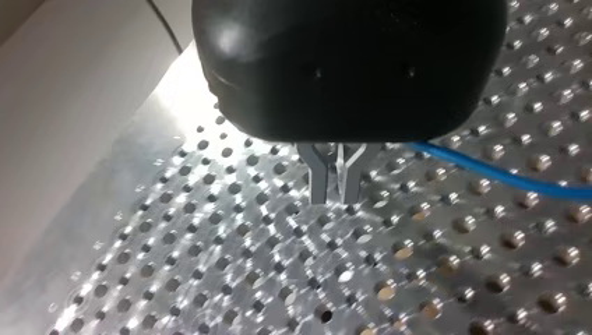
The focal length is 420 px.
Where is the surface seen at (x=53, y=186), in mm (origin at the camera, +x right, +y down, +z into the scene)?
(-785, 18, 1353)

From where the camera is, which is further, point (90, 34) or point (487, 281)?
point (90, 34)

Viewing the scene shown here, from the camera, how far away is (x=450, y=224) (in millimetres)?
193

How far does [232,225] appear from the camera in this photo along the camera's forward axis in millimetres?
229

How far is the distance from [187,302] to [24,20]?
7.649ft

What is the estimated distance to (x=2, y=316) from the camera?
0.803 ft

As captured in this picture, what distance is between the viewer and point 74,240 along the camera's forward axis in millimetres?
258

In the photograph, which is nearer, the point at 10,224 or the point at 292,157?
the point at 292,157

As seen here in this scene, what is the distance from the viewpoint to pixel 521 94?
21.6cm

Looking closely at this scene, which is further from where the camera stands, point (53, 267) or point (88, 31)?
point (88, 31)

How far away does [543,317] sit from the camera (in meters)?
0.163

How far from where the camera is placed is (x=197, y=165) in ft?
0.851

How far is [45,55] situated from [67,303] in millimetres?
1930

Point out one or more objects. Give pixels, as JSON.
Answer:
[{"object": "cable", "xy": [503, 179]}]

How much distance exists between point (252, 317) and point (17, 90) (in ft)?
6.370

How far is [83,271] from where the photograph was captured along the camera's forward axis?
0.244m

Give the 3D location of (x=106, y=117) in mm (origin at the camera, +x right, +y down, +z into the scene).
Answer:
(-660, -214, 1449)

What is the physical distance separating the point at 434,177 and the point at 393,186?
0.020 metres
